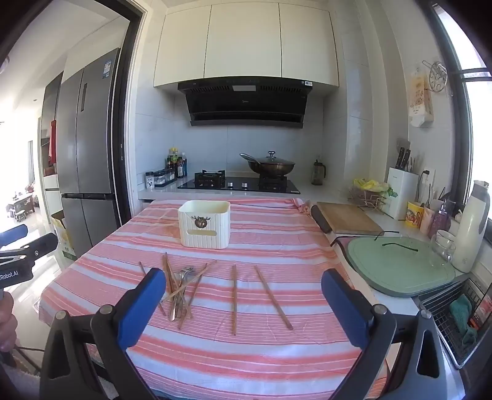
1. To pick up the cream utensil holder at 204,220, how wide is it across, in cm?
~17 cm
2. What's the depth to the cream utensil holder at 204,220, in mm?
~577 mm
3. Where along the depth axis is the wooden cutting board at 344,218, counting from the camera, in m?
~0.68 m
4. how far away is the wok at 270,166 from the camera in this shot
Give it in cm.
~113 cm
